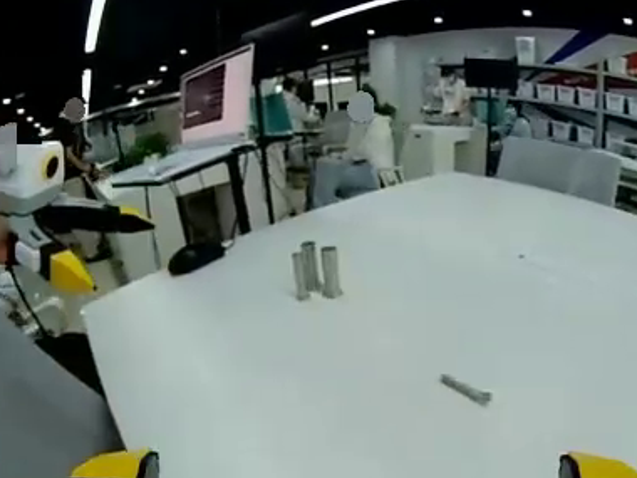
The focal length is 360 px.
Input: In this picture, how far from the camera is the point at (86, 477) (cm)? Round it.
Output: 6
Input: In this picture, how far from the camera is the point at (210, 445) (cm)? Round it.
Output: 25
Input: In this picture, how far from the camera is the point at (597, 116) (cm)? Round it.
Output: 360
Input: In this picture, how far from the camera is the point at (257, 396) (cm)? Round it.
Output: 30
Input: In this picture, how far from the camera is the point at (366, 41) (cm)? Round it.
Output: 544
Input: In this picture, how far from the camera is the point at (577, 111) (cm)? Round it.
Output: 386
